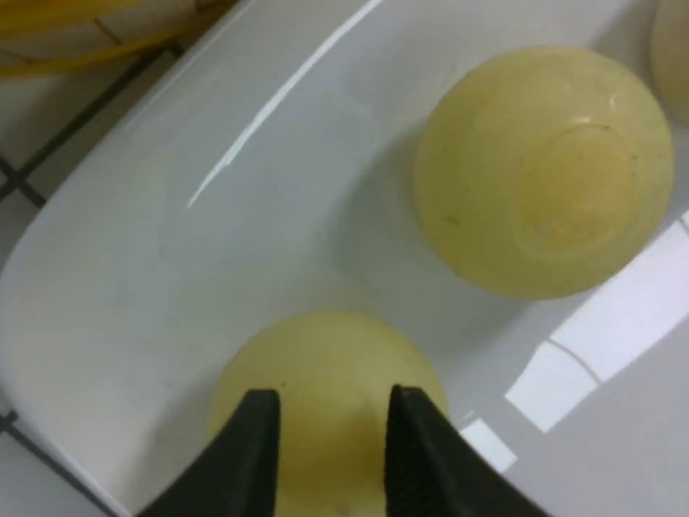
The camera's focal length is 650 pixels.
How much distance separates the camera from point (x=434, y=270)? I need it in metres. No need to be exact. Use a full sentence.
The distance between the lens and point (x=434, y=270) is 0.16 metres.
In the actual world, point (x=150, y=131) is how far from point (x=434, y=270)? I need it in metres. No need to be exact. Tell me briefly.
Straight-line distance, point (x=150, y=131) to point (x=434, y=270): 0.07 metres.
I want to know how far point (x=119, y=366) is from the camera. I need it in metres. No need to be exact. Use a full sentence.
From where the picture was taken, point (x=119, y=366) is about 0.14 metres away.
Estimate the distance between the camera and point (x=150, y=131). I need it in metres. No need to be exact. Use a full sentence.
Point (x=150, y=131) sits 0.13 metres from the camera.
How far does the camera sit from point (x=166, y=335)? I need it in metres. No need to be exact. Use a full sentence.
The camera's distance to point (x=166, y=335) comes out to 0.14 metres.
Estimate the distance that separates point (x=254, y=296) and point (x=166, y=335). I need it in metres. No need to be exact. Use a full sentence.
The vector from point (x=254, y=296) to point (x=166, y=335) has a length of 0.02 metres.
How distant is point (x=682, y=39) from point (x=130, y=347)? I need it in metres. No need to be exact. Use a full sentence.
The estimated distance from point (x=682, y=39) to point (x=130, y=347) is 0.14 metres.
